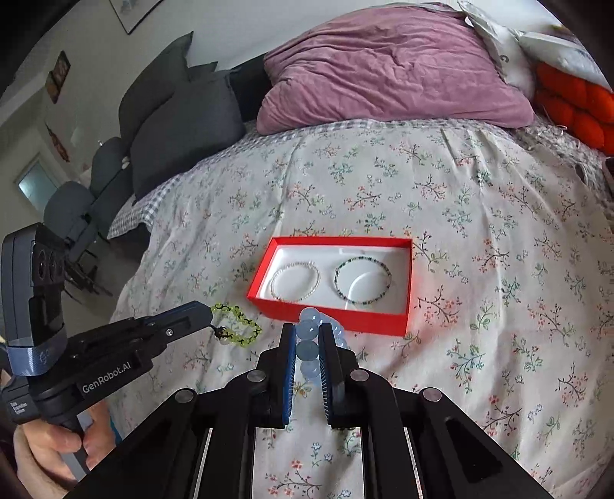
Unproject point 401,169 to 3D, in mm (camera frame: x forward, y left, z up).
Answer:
(356, -158, 171)

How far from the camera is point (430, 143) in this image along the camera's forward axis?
0.36 metres

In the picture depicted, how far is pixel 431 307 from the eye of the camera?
0.24m

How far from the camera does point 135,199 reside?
831 millimetres

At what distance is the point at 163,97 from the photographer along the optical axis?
28.03 inches

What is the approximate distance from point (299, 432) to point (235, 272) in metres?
0.25

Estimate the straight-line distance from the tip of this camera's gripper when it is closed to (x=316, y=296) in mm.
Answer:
133

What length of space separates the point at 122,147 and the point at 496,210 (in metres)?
1.67

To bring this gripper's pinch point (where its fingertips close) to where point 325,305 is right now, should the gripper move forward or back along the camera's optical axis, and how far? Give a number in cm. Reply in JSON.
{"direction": "forward", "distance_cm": 12.4}

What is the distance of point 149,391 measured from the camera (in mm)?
283

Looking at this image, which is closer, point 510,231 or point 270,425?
point 270,425

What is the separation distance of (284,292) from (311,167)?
0.27 metres

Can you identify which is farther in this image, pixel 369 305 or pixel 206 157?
pixel 206 157

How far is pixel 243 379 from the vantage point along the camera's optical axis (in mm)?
76

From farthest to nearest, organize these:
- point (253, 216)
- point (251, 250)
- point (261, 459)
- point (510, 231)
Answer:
1. point (253, 216)
2. point (251, 250)
3. point (510, 231)
4. point (261, 459)

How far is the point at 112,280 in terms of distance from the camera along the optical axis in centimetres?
140.4

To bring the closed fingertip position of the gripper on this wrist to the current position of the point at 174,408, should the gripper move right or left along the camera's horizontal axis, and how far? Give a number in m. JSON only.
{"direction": "left", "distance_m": 0.044}

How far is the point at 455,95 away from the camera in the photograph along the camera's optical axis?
0.38 metres

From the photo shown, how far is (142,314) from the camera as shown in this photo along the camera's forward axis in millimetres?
410

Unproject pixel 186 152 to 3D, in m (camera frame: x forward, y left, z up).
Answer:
(0.730, 0.458, 0.444)

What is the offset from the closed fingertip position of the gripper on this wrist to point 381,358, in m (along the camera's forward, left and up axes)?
(0.099, -0.076, -0.056)

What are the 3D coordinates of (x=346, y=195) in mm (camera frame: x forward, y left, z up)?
(376, -64, 124)

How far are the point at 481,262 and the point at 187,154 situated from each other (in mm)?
940

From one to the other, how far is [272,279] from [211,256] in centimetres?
18.6

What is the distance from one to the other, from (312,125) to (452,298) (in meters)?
0.56

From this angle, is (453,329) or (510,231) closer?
(453,329)

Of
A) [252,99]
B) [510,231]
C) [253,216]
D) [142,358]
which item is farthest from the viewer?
[252,99]
